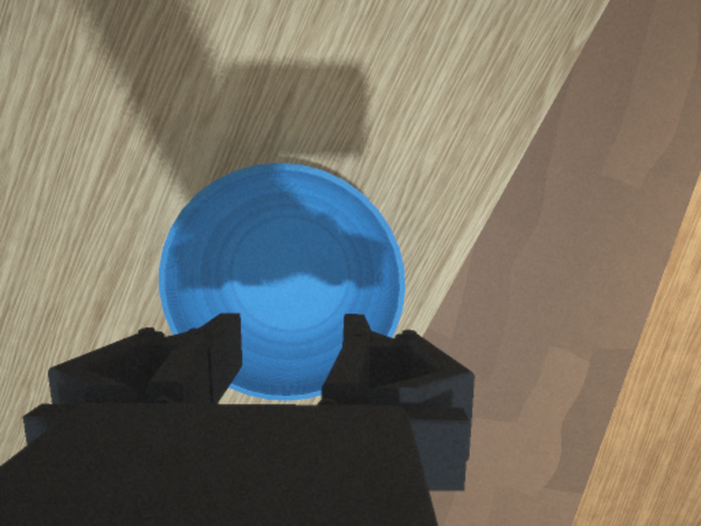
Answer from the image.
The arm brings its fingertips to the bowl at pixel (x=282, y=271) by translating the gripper 18 mm left, 9 mm up and 85 mm forward.
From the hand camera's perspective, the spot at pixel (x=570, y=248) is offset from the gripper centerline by 22 mm up.
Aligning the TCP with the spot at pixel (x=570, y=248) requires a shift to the right.
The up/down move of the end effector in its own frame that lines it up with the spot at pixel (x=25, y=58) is 125 mm up.
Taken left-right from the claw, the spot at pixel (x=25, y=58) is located 150 mm left.
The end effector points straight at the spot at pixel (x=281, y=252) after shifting 19 mm left and 21 mm up.
